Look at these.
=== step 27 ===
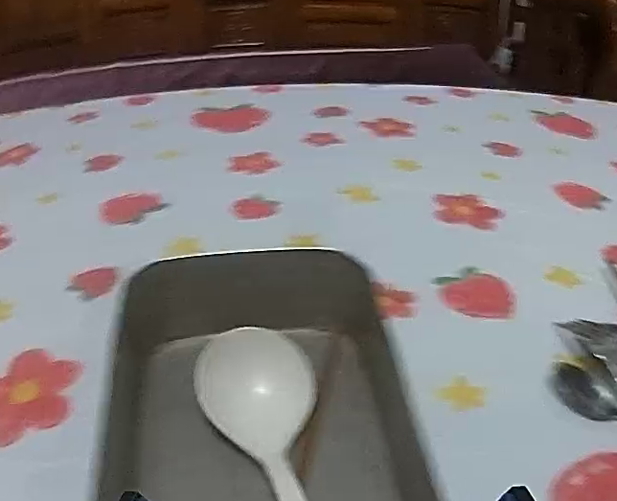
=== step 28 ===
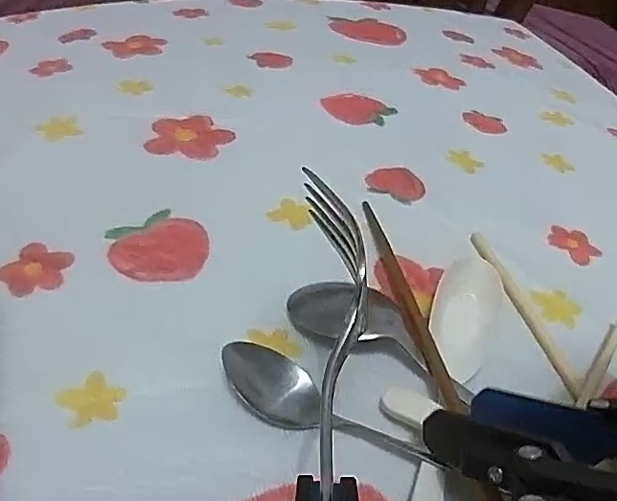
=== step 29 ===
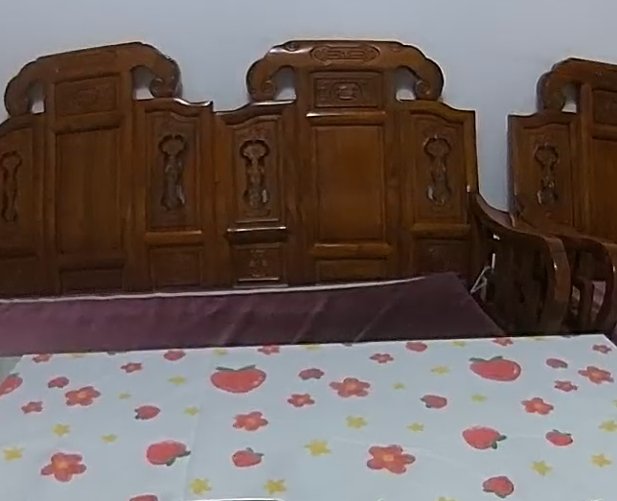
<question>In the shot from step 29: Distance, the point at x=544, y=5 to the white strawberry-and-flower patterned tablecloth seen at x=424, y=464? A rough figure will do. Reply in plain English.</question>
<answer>I get 143 centimeters.</answer>
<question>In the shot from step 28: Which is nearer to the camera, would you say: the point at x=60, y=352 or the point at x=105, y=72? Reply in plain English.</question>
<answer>That's the point at x=60, y=352.</answer>
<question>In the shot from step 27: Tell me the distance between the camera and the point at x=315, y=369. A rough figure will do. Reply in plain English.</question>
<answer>Looks like 30 centimeters.</answer>
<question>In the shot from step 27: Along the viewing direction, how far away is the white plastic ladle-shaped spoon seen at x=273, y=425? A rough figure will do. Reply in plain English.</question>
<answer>Somewhere near 26 centimeters.</answer>
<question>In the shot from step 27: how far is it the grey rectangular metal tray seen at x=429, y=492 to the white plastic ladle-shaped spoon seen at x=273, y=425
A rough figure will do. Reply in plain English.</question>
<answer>Around 8 centimeters.</answer>
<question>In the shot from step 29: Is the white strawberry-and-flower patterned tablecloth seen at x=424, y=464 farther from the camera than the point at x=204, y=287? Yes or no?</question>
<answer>No</answer>
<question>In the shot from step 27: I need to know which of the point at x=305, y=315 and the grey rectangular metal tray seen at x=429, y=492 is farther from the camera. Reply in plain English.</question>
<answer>The point at x=305, y=315 lies farther out.</answer>
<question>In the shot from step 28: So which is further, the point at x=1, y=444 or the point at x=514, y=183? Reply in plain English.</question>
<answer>The point at x=514, y=183, by depth.</answer>
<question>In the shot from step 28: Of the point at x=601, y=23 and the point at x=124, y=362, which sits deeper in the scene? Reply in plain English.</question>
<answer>The farther one is the point at x=601, y=23.</answer>
